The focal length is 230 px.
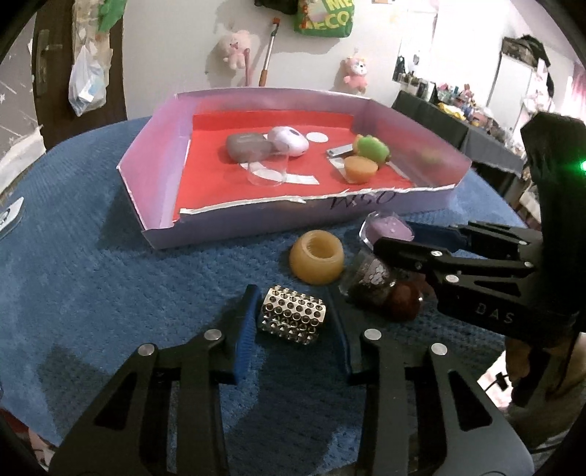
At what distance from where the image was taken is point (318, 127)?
1.073 feet

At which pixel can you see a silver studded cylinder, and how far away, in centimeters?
(292,318), 10.4 centimeters

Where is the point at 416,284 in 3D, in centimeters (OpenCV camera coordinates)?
(7.9, 3.2, 12.4)

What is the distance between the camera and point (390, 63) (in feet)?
3.618

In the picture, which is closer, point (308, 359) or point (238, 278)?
point (308, 359)

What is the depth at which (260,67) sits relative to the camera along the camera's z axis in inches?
40.15

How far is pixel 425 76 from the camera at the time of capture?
46.41 inches

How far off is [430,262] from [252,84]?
1336 millimetres

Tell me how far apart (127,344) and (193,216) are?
8.7 centimetres

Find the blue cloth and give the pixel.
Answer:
(73,256)

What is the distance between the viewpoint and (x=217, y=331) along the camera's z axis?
79 mm

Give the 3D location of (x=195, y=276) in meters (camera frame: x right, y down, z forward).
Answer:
(-0.061, 0.027, 0.133)

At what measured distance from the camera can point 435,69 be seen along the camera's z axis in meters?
1.132

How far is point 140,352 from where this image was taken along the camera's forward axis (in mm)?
61

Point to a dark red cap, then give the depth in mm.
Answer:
(405, 301), 118 mm

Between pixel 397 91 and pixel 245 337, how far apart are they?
1.789 meters

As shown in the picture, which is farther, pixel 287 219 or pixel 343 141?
pixel 343 141

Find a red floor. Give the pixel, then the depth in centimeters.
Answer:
(210,184), 19.7 centimeters

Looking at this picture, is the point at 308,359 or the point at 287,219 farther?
the point at 287,219

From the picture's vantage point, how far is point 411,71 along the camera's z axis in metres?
1.154

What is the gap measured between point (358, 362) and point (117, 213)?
21.4 centimetres
